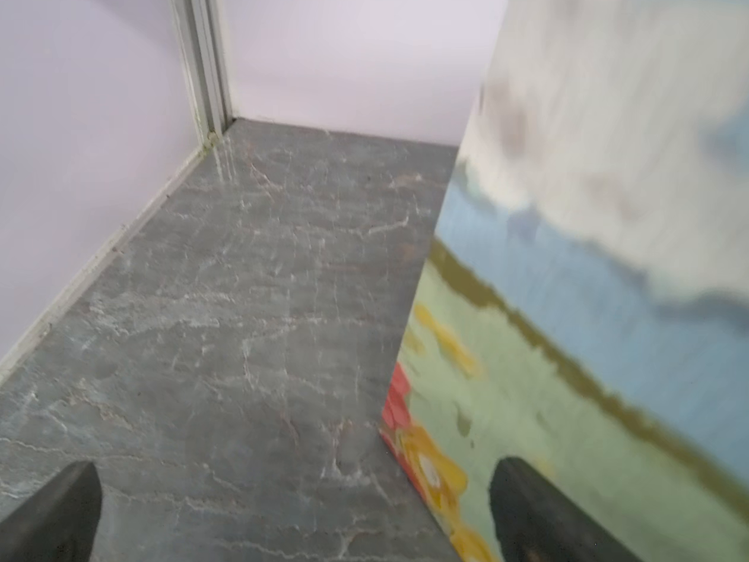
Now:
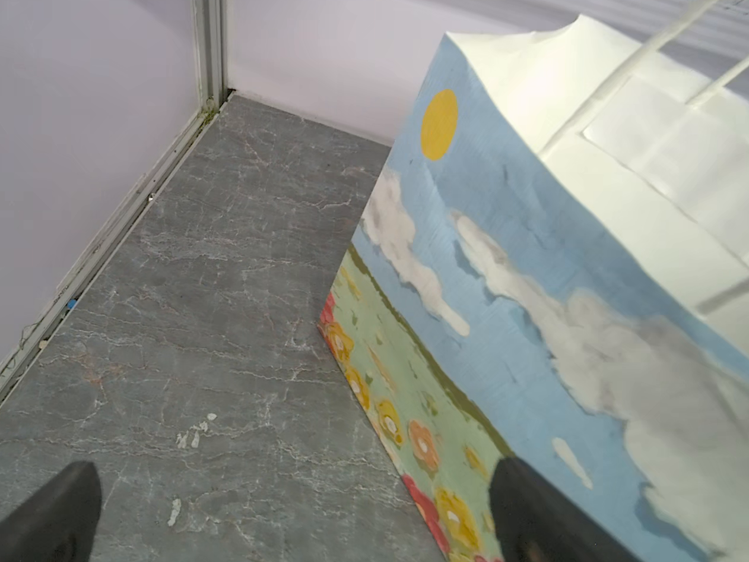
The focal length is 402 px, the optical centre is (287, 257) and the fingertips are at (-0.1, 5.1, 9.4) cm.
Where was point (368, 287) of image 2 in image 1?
[497, 339]
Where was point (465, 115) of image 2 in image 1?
out of view
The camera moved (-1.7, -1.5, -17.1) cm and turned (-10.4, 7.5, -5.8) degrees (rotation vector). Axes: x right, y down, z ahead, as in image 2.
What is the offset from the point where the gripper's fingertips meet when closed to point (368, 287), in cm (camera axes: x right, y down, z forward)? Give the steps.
Same point in image 1: (497, 339)
Lens distortion: small
Corrected for the turn = (497, 339) rotated by (10.4, -7.5, 5.8) degrees = (425, 279)
Disparity in x = 425 - 368 = 57 px
Pixels from centre = 425 - 287 = 138 px
Depth = (focal length * move right - pixels from centre * move ahead) / disparity = (402 * (-1.7) - 138 * (-17.1)) / 57 = (-683.4 - (-2359.8)) / 57 = 1676.4 / 57 = 29.4 cm
Right of the camera = (x - centre x) * depth / focal length = (368 - 287) * 29.4 / 402 = 5.9 cm
Down from the camera = (y - centre y) * depth / focal length = (287 - 257) * 29.4 / 402 = 2.2 cm
Offset = (right, down, depth) - fingertips = (5.9, 2.2, 29.4) - (-0.1, 5.1, 9.4) = (6.0, -2.9, 20.0) cm
Between the fingers? no
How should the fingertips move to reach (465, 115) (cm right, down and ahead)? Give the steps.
Same point in image 1: out of view, so can't triangulate
Depth ~ 17.2 cm
Right of the camera ~ 7.6 cm
Down from the camera ~ -5.7 cm
Offset = (right, down, depth) - fingertips = (7.6, -5.7, 17.2) - (-0.1, 5.1, 9.4) = (7.7, -10.8, 7.8) cm
Between the fingers? no
